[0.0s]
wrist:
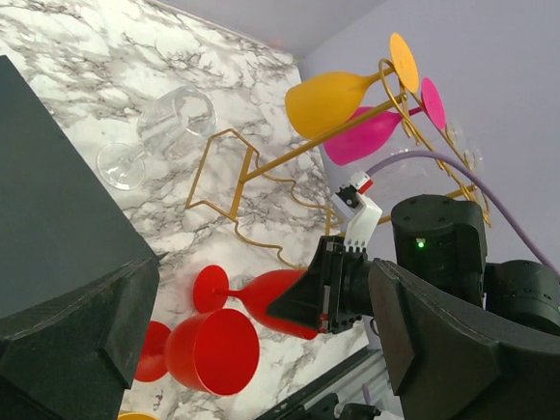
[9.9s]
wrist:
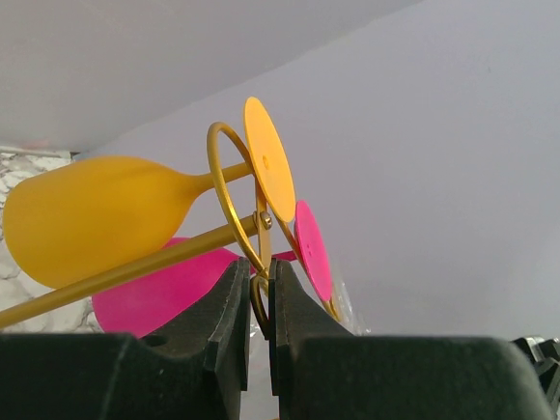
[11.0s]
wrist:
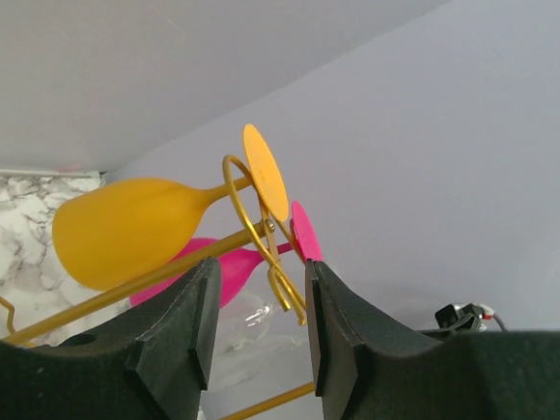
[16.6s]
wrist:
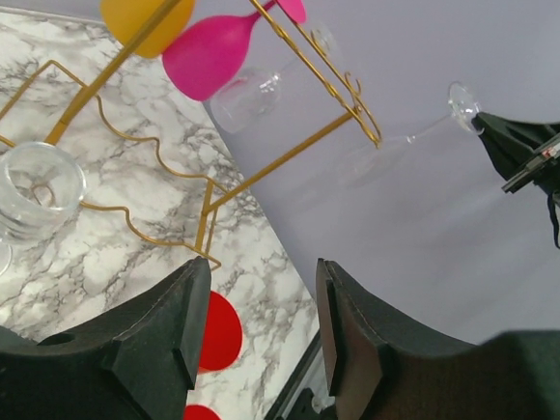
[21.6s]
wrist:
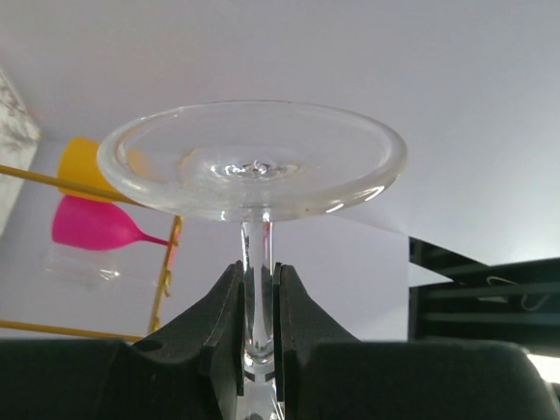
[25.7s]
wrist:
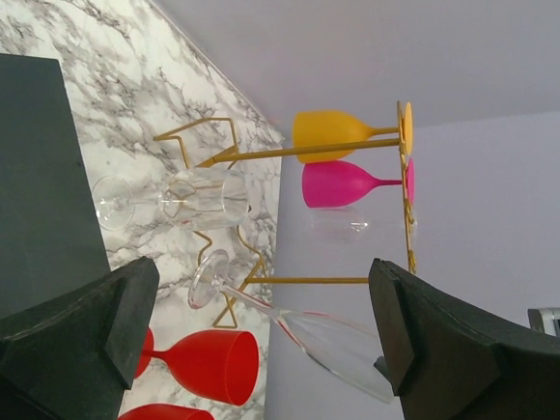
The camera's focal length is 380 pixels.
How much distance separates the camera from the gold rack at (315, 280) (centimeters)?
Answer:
Seen from the camera, the gold rack at (315, 280) lies at a depth of 65.2 cm.
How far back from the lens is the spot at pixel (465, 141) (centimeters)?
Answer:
Along the camera's viewing axis, the spot at pixel (465, 141) is 84.4 cm out.
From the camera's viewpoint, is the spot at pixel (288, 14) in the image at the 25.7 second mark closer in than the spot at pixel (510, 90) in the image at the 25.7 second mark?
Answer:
yes
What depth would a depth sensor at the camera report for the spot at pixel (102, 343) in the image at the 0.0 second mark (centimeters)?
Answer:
The camera sees the spot at pixel (102, 343) in the image at the 0.0 second mark at a depth of 10.6 cm.
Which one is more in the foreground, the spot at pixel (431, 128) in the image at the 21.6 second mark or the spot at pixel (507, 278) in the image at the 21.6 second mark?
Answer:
For the spot at pixel (431, 128) in the image at the 21.6 second mark versus the spot at pixel (507, 278) in the image at the 21.6 second mark, closer to the camera is the spot at pixel (431, 128) in the image at the 21.6 second mark.
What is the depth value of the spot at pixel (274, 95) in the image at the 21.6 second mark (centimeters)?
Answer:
Looking through the camera, the spot at pixel (274, 95) in the image at the 21.6 second mark is about 57.6 cm away.
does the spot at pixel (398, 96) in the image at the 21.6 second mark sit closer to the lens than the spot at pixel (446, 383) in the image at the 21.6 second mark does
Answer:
no
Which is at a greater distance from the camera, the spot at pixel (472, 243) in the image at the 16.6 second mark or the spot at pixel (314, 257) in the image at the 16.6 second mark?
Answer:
Between the spot at pixel (314, 257) in the image at the 16.6 second mark and the spot at pixel (472, 243) in the image at the 16.6 second mark, the one that lies farther from the camera is the spot at pixel (314, 257) in the image at the 16.6 second mark.
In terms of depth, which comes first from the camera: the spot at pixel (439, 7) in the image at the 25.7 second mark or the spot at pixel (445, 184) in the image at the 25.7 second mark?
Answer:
Between the spot at pixel (439, 7) in the image at the 25.7 second mark and the spot at pixel (445, 184) in the image at the 25.7 second mark, the one closer to the camera is the spot at pixel (439, 7) in the image at the 25.7 second mark.
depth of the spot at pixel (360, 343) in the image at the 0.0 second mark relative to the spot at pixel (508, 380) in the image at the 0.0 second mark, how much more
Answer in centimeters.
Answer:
The extra depth of the spot at pixel (360, 343) in the image at the 0.0 second mark over the spot at pixel (508, 380) in the image at the 0.0 second mark is 77.2 cm.
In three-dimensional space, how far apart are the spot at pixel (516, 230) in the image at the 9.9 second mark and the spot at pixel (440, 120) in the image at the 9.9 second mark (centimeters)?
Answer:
From the spot at pixel (516, 230) in the image at the 9.9 second mark to the spot at pixel (440, 120) in the image at the 9.9 second mark it is 18.8 cm.
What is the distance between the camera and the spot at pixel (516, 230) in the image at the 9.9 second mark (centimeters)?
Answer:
The distance from the camera to the spot at pixel (516, 230) in the image at the 9.9 second mark is 53.2 cm.
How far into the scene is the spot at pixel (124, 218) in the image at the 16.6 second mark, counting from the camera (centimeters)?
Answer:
From the look of it, the spot at pixel (124, 218) in the image at the 16.6 second mark is 54.1 cm from the camera.
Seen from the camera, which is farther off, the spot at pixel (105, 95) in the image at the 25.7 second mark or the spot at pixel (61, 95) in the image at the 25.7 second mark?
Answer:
Depth comparison of the spot at pixel (105, 95) in the image at the 25.7 second mark and the spot at pixel (61, 95) in the image at the 25.7 second mark: the farther is the spot at pixel (105, 95) in the image at the 25.7 second mark.
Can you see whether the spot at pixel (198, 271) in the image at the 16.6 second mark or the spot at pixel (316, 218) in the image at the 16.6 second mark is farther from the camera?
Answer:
Of the spot at pixel (198, 271) in the image at the 16.6 second mark and the spot at pixel (316, 218) in the image at the 16.6 second mark, the more remote from the camera is the spot at pixel (316, 218) in the image at the 16.6 second mark.
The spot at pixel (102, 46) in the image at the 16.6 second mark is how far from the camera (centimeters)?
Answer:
The spot at pixel (102, 46) in the image at the 16.6 second mark lies at roughly 64.6 cm from the camera.
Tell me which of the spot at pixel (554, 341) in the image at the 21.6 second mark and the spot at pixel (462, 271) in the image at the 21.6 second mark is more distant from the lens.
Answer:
Depth comparison of the spot at pixel (554, 341) in the image at the 21.6 second mark and the spot at pixel (462, 271) in the image at the 21.6 second mark: the farther is the spot at pixel (462, 271) in the image at the 21.6 second mark.
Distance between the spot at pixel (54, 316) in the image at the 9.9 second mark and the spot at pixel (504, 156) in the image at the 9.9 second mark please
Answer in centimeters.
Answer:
The direct distance between the spot at pixel (54, 316) in the image at the 9.9 second mark and the spot at pixel (504, 156) in the image at the 9.9 second mark works out to 62.7 cm.
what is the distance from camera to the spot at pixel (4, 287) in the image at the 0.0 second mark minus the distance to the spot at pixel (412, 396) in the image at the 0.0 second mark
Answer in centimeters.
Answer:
From the camera, the spot at pixel (4, 287) in the image at the 0.0 second mark is more distant than the spot at pixel (412, 396) in the image at the 0.0 second mark by 24.8 cm.
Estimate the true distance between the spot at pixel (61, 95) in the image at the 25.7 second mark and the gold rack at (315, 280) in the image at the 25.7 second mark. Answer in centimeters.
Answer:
The estimated distance from the gold rack at (315, 280) in the image at the 25.7 second mark to the spot at pixel (61, 95) in the image at the 25.7 second mark is 45.9 cm.
